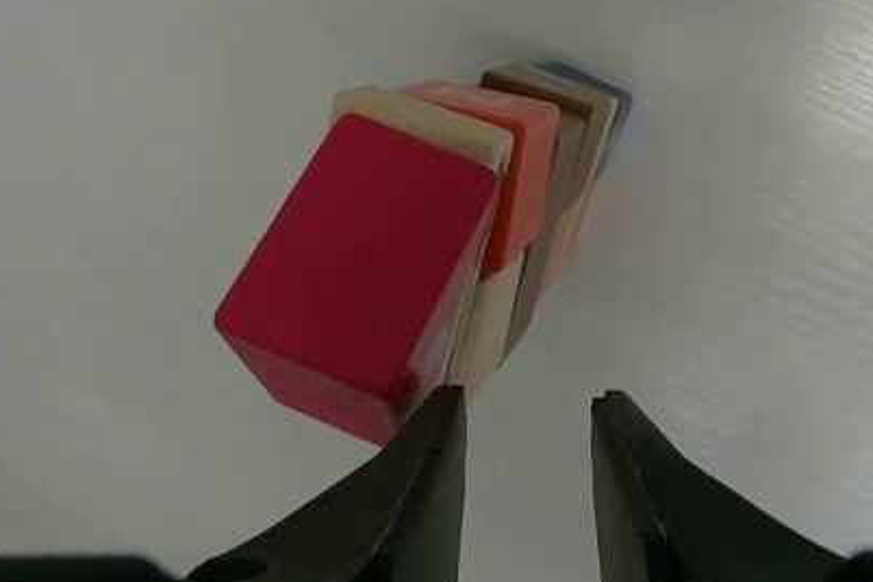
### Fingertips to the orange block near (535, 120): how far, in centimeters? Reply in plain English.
From the end effector fingertips to the orange block near (535, 120) it is 5cm.

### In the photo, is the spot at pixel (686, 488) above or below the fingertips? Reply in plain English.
The spot at pixel (686, 488) appears below the fingertips in the photo.

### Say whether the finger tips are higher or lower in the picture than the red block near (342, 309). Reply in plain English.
The finger tips are lower in the picture.

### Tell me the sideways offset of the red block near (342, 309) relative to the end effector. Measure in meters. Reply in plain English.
The horizontal offset in the image from the tool tip to the red block near (342, 309) is 0.03m left.

